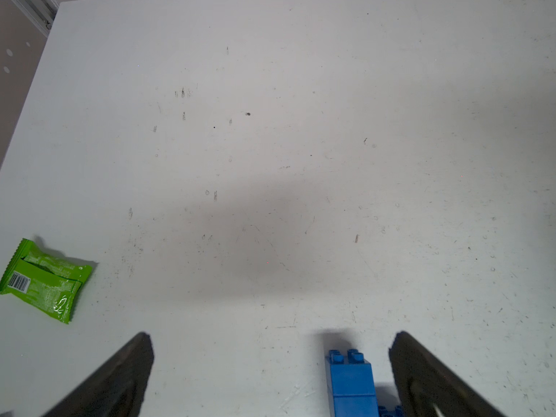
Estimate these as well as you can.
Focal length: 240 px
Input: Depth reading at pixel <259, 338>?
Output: 22.7cm.
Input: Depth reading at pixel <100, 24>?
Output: 37.9cm.
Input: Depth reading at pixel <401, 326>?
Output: 22.5cm.
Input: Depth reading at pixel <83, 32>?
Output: 37.5cm.
